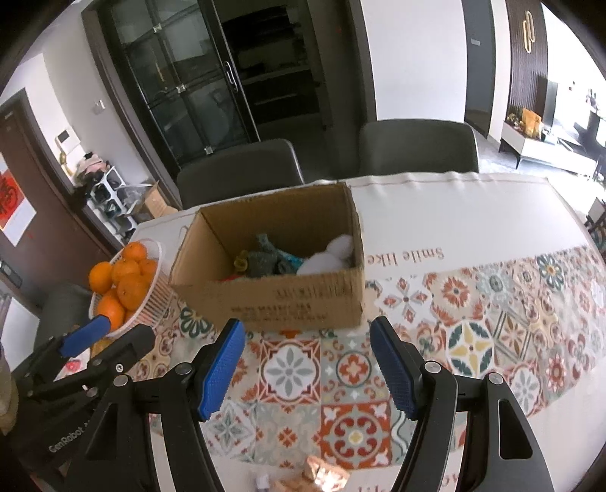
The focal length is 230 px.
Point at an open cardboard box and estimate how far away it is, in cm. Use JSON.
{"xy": [288, 299], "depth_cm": 25.4}
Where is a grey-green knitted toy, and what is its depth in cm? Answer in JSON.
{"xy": [261, 257], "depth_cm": 33.2}
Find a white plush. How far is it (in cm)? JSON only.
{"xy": [330, 259], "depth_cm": 31.6}
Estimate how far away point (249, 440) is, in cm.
25.2
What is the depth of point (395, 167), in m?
0.55
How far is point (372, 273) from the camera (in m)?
0.38
